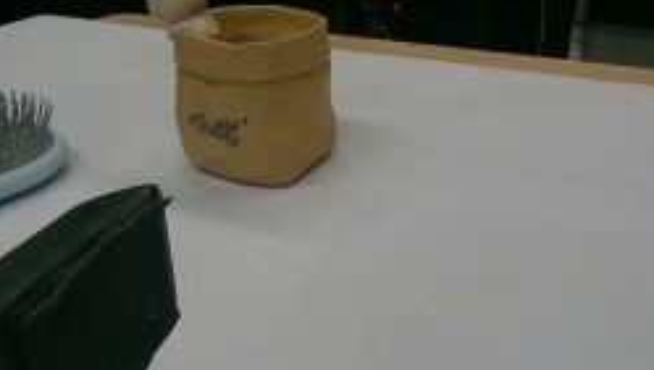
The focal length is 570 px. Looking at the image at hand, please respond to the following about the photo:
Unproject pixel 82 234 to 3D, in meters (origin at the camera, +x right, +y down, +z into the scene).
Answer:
(-0.030, 0.006, 0.077)

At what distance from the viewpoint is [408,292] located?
0.733 ft

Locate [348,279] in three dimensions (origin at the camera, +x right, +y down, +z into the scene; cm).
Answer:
(0.9, 3.9, 23.5)

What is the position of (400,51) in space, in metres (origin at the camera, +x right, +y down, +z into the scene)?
(0.070, -0.126, 0.535)

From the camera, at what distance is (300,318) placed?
0.22 m

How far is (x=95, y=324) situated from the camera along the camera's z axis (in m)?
0.07

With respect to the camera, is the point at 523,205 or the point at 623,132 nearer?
the point at 523,205

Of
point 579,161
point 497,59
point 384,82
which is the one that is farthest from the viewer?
point 497,59

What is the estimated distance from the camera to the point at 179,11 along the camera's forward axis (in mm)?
280

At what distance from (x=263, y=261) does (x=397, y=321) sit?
6.9 cm

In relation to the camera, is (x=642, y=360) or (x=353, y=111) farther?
(x=353, y=111)

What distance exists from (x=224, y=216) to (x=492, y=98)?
0.676 feet

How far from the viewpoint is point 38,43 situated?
577mm

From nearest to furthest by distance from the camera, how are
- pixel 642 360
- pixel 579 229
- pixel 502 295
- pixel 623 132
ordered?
1. pixel 642 360
2. pixel 502 295
3. pixel 579 229
4. pixel 623 132

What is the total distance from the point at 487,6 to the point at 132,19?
3.906 ft

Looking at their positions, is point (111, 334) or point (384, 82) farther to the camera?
point (384, 82)

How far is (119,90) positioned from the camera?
17.74 inches

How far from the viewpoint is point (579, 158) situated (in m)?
0.30

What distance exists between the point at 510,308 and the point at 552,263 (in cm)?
3.5

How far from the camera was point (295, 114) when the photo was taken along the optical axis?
288mm

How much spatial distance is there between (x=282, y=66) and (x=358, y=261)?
9.9 centimetres

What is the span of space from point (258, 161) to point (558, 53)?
1.56 meters

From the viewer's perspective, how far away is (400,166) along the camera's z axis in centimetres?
31.2
